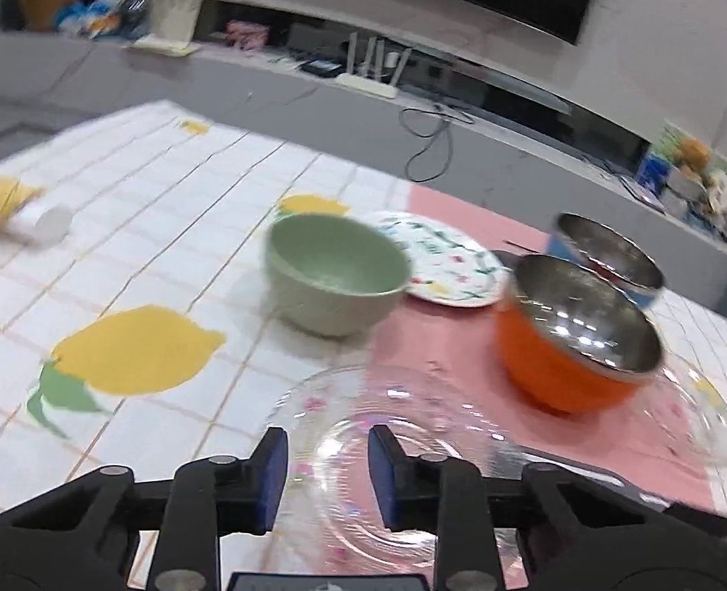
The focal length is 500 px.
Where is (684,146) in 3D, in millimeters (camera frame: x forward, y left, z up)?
(1463, -1166, 546)

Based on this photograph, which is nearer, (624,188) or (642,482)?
(642,482)

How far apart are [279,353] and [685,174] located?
5.597 ft

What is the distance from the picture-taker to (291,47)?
5.275 ft

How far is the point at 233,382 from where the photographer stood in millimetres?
264

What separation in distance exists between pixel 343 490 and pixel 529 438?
0.131 metres

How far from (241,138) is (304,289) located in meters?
0.368

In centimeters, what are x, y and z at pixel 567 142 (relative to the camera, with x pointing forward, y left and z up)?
(164.9, -75.0, 56.0)

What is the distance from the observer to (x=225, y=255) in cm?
35.9

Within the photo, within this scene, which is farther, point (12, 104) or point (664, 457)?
point (12, 104)

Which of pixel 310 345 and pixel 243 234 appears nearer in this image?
pixel 310 345

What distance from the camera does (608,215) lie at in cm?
147.3

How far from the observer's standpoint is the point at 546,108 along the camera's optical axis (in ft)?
5.235

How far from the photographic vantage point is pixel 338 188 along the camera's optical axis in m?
0.514

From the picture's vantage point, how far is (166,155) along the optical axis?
1.570 ft

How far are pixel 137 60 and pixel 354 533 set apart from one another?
172.1 centimetres

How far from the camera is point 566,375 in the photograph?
0.899 feet

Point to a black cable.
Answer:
[444, 145]
